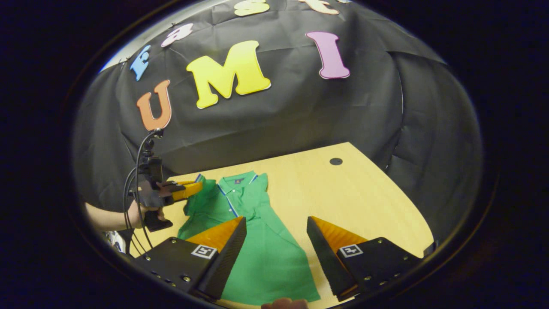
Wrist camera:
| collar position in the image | (236,179) |
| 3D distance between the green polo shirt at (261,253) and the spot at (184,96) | 73.5 centimetres |
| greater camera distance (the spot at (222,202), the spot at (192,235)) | the spot at (222,202) |
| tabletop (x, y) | (364,206) |
